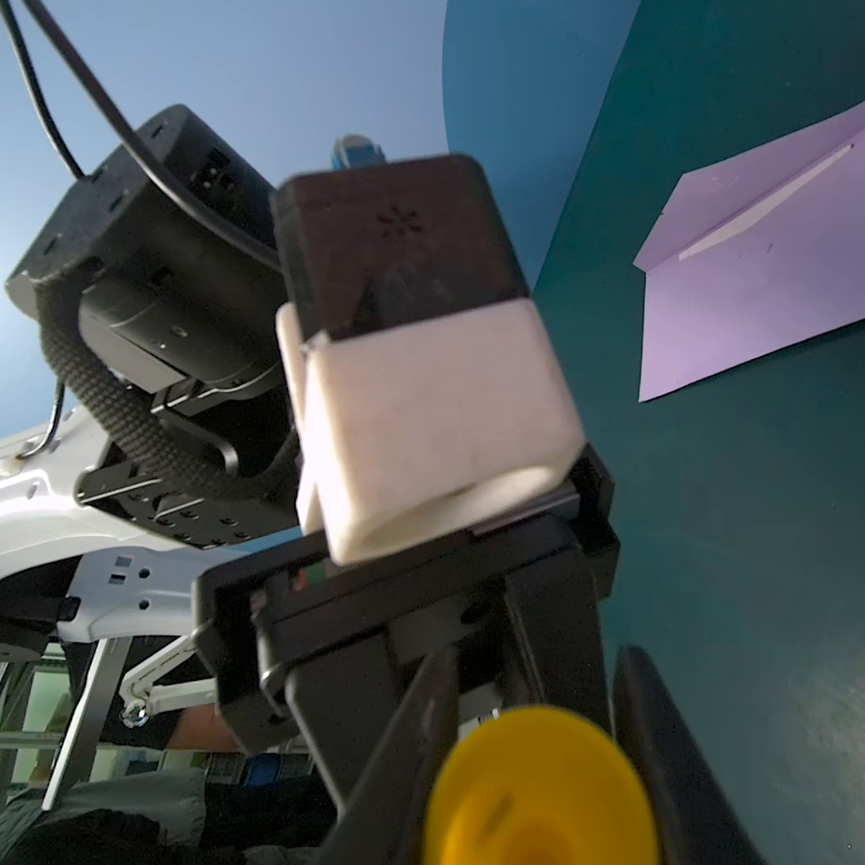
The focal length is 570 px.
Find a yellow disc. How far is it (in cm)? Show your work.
Position in the image: (537, 810)
Opposite edges: (429, 805), (648, 805)
Span in the image = 648 - 429 = 219 px
Physical span ≈ 2.7 cm
Depth = focal length * physical span / span in the image = 570 * 2.7 / 219 = 7.0 cm
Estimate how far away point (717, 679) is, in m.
0.326
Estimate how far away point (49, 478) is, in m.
0.261
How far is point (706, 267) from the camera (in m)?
0.430
